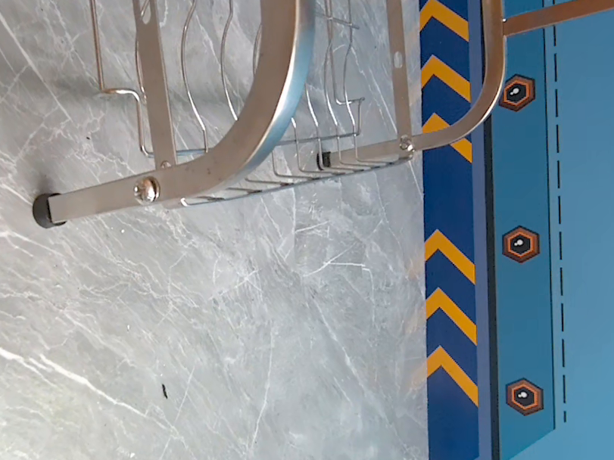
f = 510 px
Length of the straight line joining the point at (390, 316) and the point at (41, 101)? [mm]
around 501 millimetres
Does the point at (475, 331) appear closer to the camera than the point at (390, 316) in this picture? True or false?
false
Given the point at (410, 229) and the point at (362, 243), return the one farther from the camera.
the point at (410, 229)
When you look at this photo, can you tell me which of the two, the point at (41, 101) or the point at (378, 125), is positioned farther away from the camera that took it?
the point at (378, 125)
